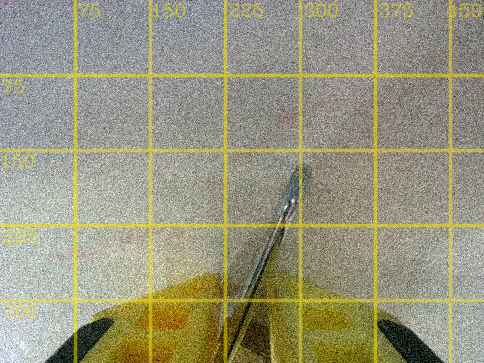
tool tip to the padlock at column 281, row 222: 2.5 centimetres
